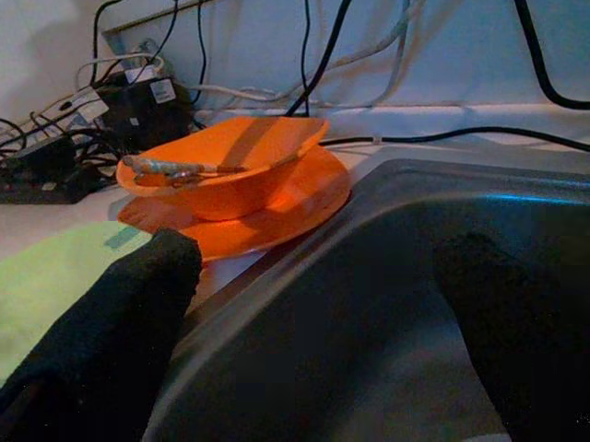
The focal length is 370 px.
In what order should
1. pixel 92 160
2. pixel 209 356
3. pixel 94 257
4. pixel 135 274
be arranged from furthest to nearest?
pixel 92 160
pixel 94 257
pixel 209 356
pixel 135 274

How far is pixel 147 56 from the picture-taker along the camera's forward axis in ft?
2.158

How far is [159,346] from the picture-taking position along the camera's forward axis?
0.244ft

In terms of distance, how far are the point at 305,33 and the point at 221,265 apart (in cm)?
29.9

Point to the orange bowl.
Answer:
(221, 166)

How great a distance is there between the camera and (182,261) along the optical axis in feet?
0.293

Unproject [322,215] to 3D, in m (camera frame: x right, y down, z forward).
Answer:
(0.023, -0.004, 0.284)

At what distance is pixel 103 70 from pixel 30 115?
152 millimetres

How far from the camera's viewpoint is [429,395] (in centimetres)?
33.5

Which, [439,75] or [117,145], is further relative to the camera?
[117,145]

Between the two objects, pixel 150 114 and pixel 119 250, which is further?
pixel 150 114

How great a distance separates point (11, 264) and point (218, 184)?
0.587 ft

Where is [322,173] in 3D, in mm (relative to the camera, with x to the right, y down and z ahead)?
(30, -47, 359)

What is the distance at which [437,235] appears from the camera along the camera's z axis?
0.313 meters

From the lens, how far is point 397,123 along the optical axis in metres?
0.417

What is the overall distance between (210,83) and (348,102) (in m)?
0.261

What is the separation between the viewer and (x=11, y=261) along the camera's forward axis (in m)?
0.289

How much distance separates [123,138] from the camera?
609 millimetres
